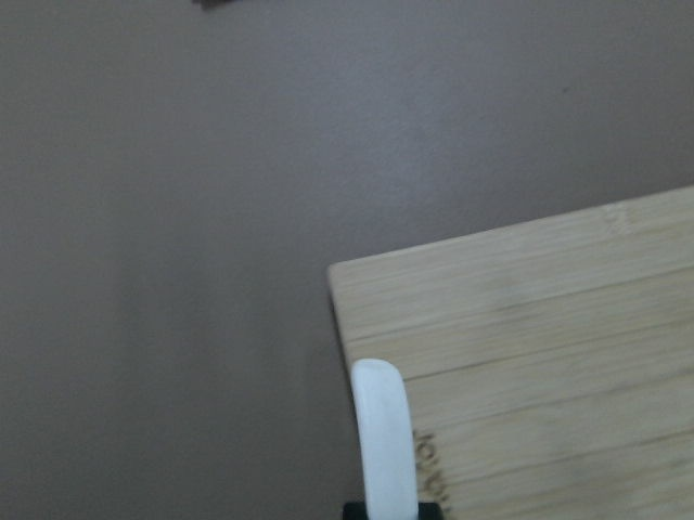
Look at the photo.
Estimate the distance between the camera and the surface at (178, 134). (in centimeters) 31.2 centimetres
Estimate the distance between the camera and the surface at (454, 359). (in centimeters) 22.7 centimetres
Estimate the distance between the camera and the surface at (132, 280). (in centimeters) 27.6 centimetres
Estimate the distance between the camera and the surface at (81, 492). (in centimeters) 23.5 centimetres
